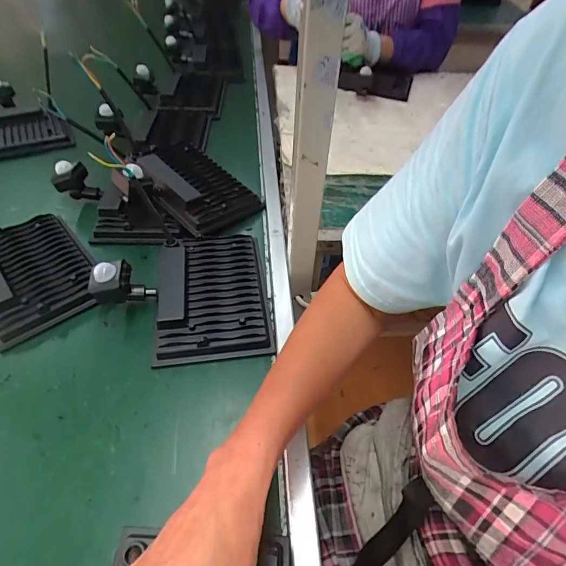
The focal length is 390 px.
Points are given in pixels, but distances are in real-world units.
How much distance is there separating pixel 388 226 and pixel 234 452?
0.640 ft

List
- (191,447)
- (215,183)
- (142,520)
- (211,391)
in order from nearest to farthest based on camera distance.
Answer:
1. (142,520)
2. (191,447)
3. (211,391)
4. (215,183)

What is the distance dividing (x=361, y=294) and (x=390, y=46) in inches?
30.58

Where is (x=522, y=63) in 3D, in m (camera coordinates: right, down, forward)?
(0.120, -0.111, 0.197)

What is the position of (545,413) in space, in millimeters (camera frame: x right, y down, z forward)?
(132, 65, 197)

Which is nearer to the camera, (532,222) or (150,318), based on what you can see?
(532,222)

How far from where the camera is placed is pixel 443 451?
20.5 cm

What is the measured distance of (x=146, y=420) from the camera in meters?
0.370

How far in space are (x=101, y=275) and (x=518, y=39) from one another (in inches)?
15.77

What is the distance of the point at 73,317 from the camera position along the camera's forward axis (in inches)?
17.43

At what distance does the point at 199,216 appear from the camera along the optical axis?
52.8 cm

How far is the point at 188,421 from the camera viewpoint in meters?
0.372

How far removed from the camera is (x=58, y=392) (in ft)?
1.272

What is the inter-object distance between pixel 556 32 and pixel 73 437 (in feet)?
1.458

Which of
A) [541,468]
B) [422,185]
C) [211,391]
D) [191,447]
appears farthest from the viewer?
[211,391]

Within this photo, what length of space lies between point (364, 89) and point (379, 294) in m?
0.650

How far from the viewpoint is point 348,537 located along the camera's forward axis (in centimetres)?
41.5

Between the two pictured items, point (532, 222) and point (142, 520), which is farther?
point (142, 520)

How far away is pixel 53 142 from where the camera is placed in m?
0.692

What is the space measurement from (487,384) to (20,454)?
14.98 inches

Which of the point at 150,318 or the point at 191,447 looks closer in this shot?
the point at 191,447

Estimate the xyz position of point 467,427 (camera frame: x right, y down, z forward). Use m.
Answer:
(0.103, 0.081, 0.219)

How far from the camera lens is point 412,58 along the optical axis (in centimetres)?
92.7
